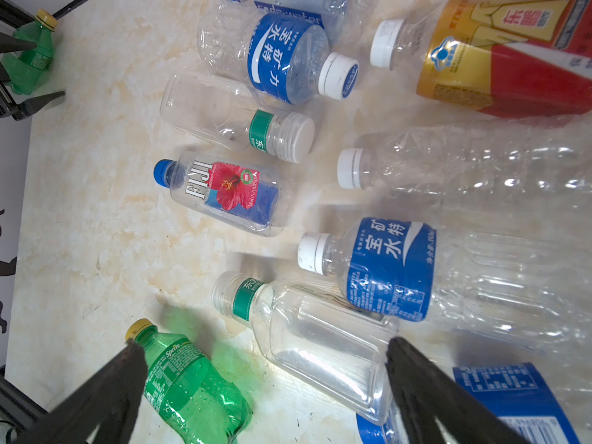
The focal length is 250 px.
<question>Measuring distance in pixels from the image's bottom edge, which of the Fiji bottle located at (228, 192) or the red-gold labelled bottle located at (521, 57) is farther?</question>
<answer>the red-gold labelled bottle</answer>
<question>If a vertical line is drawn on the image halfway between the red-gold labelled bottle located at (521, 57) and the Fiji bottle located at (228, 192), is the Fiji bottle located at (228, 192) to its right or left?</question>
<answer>left</answer>
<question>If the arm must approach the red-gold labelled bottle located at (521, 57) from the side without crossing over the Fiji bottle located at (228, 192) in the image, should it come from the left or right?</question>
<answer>right</answer>
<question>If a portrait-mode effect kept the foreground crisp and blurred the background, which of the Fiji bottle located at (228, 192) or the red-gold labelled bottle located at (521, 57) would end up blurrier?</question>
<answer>the Fiji bottle</answer>
